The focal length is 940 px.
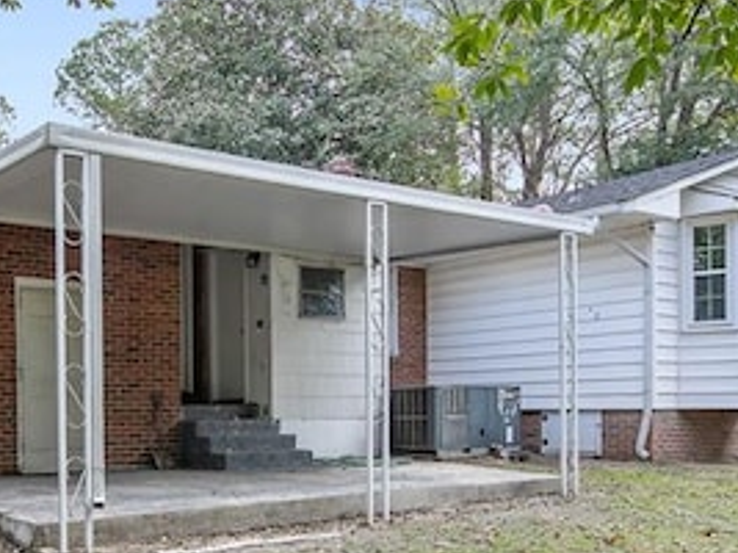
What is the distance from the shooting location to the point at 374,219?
9.05m

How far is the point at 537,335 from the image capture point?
1376cm

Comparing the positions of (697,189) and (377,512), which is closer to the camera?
(377,512)

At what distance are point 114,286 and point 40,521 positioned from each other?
12.6ft

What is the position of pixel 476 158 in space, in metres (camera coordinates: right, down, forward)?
(2.71, -3.13, 26.19)

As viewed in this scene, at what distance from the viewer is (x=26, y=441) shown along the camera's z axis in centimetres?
938

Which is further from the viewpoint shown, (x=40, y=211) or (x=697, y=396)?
(x=697, y=396)

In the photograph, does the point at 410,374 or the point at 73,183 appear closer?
the point at 73,183

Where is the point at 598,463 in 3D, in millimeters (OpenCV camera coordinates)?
(2848, 2405, 13116)

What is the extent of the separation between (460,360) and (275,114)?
8604mm

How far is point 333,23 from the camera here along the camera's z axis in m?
21.8

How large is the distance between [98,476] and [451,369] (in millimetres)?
8595

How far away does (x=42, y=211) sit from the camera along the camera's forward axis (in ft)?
29.4

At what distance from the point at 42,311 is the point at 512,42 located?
6.64m

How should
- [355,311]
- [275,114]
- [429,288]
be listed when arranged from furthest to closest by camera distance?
[275,114] > [429,288] > [355,311]

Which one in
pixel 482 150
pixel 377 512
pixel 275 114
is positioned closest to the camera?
pixel 377 512

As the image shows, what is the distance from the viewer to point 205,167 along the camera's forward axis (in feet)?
22.8

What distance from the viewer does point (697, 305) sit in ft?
44.2

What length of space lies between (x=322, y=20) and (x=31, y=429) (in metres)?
14.5

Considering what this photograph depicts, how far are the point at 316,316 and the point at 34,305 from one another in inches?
152

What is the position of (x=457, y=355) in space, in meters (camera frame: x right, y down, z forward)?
(1.24, 1.17, 14.71)

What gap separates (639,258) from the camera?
1315cm

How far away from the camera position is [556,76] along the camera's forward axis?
21.5 metres
